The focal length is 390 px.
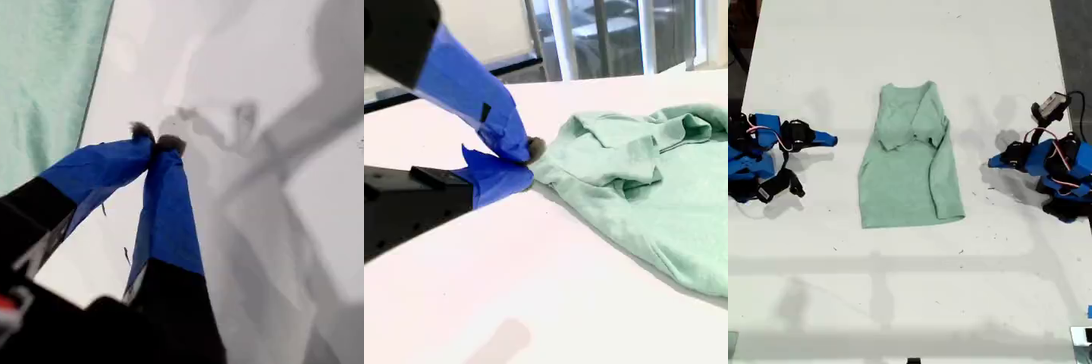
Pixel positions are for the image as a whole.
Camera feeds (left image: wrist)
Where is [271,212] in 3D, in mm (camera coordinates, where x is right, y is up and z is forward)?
(38, -13, 169)

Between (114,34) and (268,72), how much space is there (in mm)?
90

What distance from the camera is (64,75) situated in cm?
22.6

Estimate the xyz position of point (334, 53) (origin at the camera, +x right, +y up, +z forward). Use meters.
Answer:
(0.052, 0.044, 0.139)

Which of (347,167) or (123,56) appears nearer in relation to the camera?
(347,167)

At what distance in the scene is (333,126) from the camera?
145 mm

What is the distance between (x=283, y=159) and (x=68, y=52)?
0.137 metres

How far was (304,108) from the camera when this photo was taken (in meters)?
0.150

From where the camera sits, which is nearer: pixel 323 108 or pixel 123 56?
pixel 323 108

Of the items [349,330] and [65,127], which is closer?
[349,330]

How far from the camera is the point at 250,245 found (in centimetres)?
17.9

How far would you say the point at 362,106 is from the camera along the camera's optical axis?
0.138 metres

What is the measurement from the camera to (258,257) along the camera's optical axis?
7.00 inches

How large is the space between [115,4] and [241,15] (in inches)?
2.87

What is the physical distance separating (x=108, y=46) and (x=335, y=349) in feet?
0.583

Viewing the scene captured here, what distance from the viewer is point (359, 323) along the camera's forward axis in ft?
0.514

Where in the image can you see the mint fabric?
(19, 73)

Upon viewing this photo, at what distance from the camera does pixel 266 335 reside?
18.5 cm
